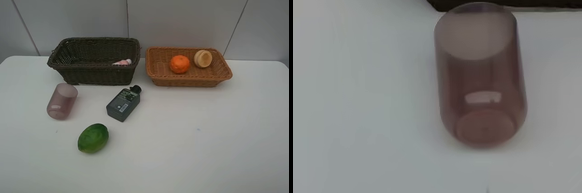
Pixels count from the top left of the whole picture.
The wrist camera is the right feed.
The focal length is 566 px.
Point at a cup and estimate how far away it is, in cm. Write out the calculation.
Position in the image: (480, 75)
Endpoints: (473, 3), (487, 147)
Apparent size = √((487 - 473)² + (147 - 3)²) = 145 px
Physical size ≈ 11.1 cm
Distance from the camera = focal length × physical size / apparent size = 566 × 11.1 / 145 = 43.3 cm
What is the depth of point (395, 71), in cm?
47.5
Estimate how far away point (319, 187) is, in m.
0.406
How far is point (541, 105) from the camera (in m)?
0.448
